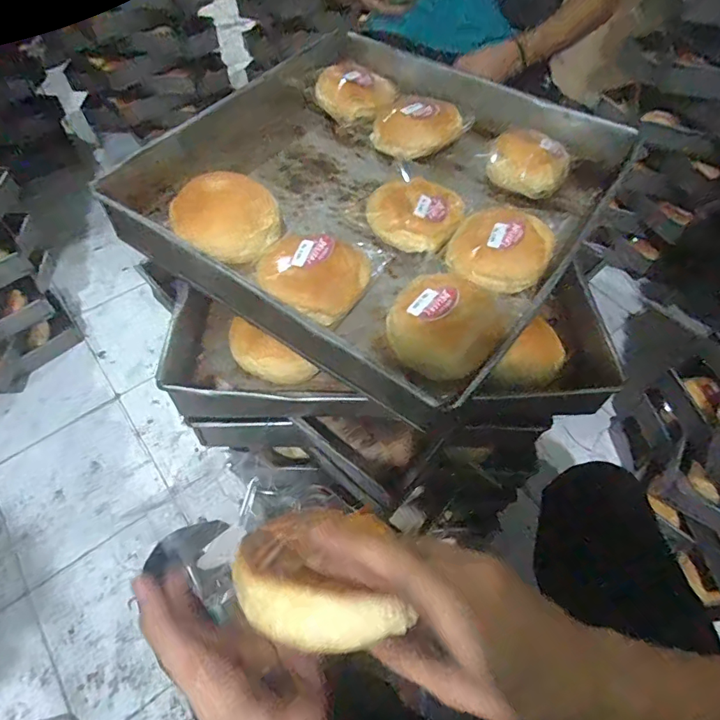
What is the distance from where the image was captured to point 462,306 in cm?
38.6

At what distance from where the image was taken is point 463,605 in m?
0.222

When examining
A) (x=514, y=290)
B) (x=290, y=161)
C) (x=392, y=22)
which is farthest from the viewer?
(x=392, y=22)

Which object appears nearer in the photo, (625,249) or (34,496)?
(34,496)

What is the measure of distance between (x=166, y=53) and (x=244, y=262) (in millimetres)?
1313

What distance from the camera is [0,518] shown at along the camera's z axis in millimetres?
966

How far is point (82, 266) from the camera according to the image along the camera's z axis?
4.502 feet

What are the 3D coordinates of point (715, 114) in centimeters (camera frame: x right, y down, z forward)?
(74.6, -51.4, 99.8)

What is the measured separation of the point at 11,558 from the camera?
926 millimetres

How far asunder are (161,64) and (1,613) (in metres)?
1.448

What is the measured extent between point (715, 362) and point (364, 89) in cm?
68.4

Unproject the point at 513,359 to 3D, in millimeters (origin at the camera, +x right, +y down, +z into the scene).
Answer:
(144, -1, 447)

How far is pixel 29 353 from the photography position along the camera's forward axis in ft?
3.580

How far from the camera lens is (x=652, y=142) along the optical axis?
1111 millimetres

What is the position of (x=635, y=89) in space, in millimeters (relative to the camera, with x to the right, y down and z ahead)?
(634, -623, 1095)

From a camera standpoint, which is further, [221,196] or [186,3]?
[186,3]

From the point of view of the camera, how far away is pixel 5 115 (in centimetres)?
133.4

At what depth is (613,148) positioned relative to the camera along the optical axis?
0.516m

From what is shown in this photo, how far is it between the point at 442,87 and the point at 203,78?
47.14 inches

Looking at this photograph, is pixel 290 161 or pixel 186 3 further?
pixel 186 3

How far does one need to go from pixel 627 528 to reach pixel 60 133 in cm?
177.8

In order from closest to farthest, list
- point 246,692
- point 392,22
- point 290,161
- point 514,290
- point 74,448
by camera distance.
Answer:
1. point 246,692
2. point 514,290
3. point 290,161
4. point 392,22
5. point 74,448

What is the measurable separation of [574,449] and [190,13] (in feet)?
5.101
